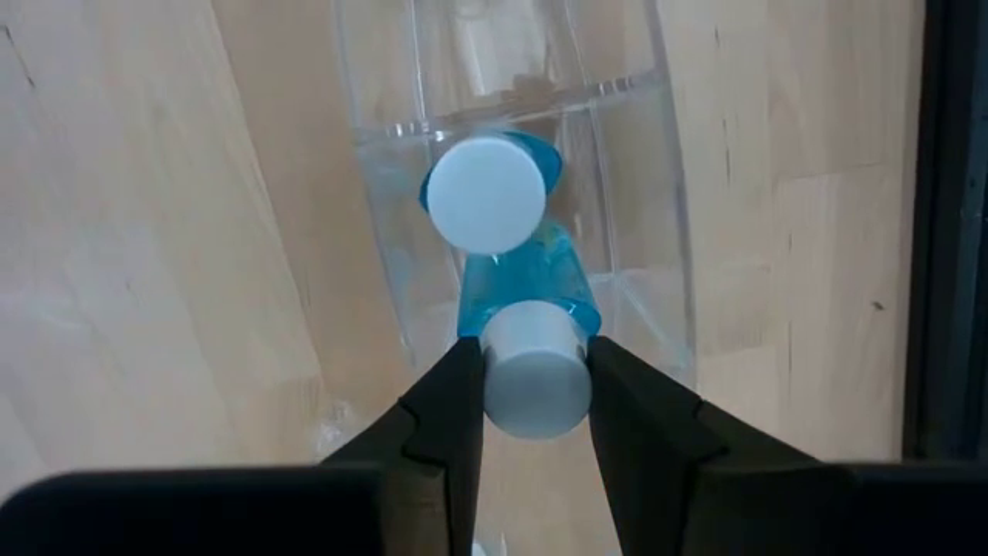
the white cap span across: 2.3 cm.
true distance the holder located at (618, 184) to the white cap located at (487, 195): 10.5 cm.
foreground pick, the holder vs the white cap: The white cap.
